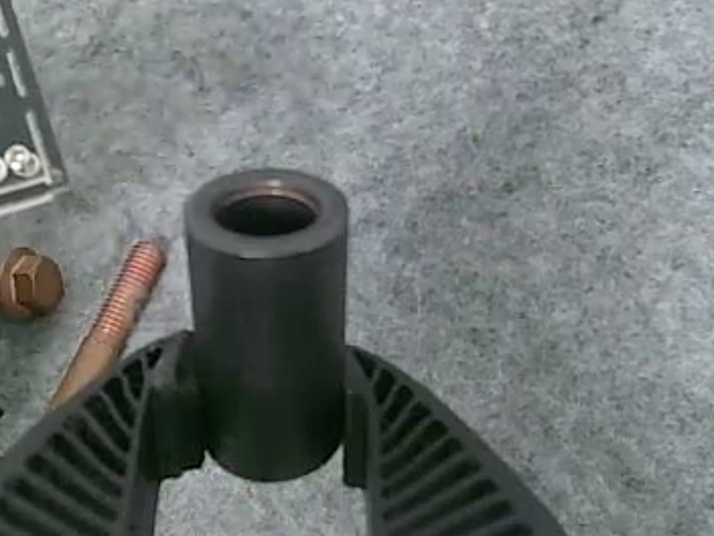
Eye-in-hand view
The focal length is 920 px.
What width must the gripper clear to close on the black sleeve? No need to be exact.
2 centimeters.
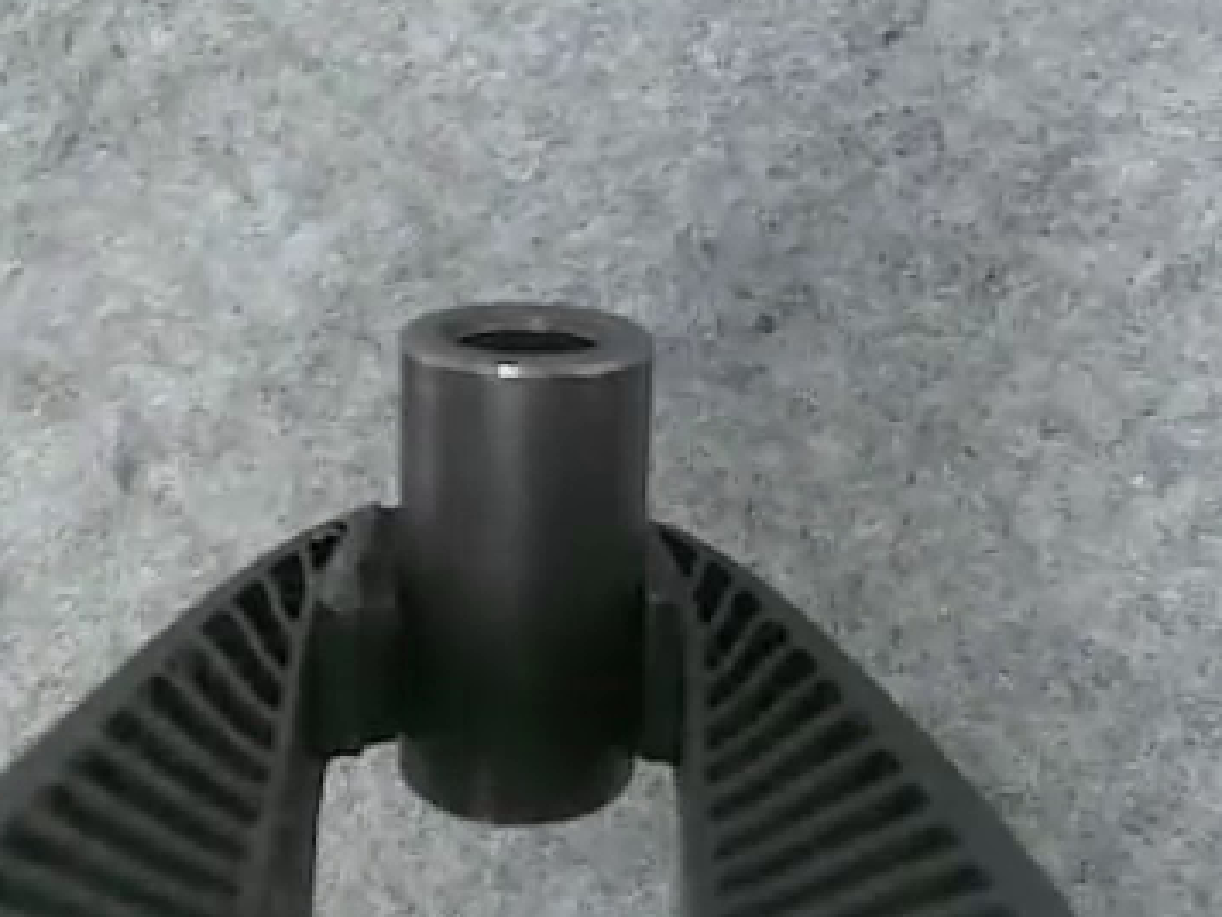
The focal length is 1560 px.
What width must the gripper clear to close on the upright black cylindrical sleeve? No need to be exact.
2 centimeters.
